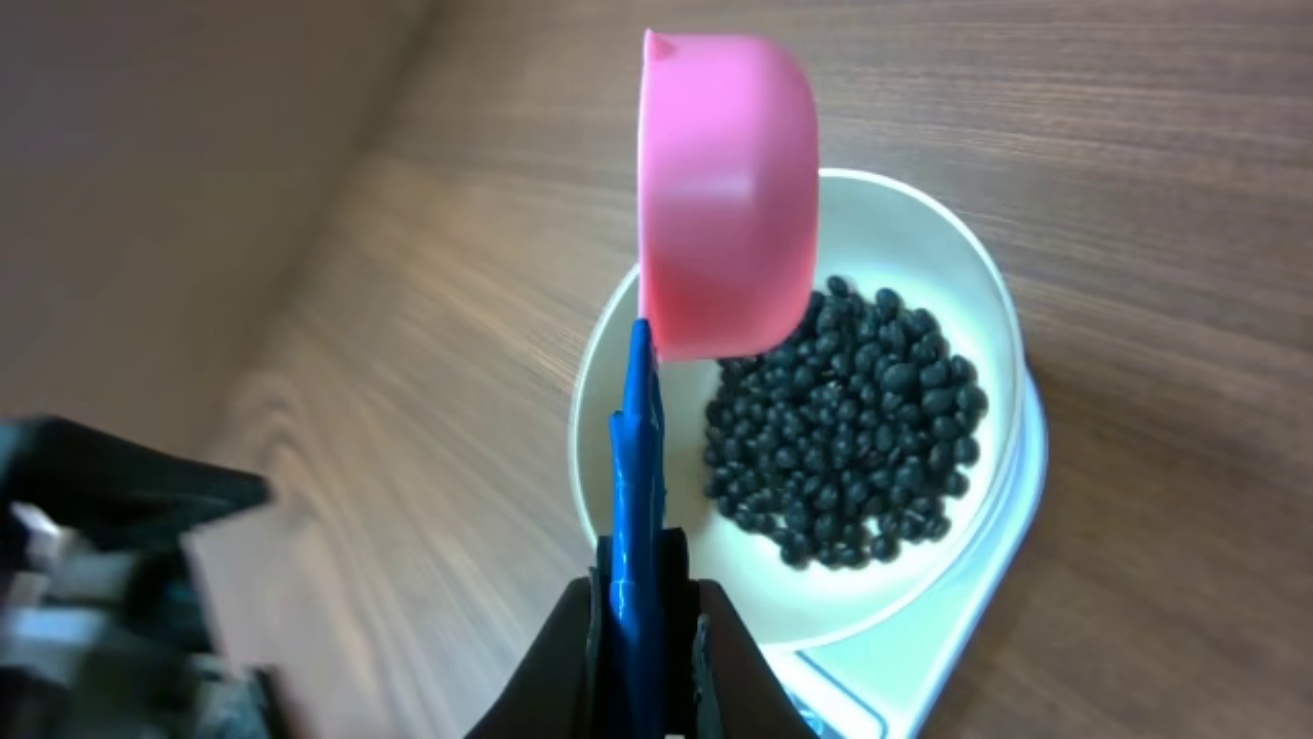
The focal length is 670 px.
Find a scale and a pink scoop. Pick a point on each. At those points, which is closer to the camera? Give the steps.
Scale: pixel (864, 684), depth ≈ 25.1 cm
Pink scoop: pixel (727, 113), depth ≈ 12.6 cm
Compare the depths: 12.6 < 25.1
Closer: pink scoop
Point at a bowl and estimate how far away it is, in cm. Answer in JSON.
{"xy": [895, 243], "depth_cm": 24.2}
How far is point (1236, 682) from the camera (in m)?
0.21
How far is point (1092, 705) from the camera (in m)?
0.23
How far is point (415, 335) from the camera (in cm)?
59.4
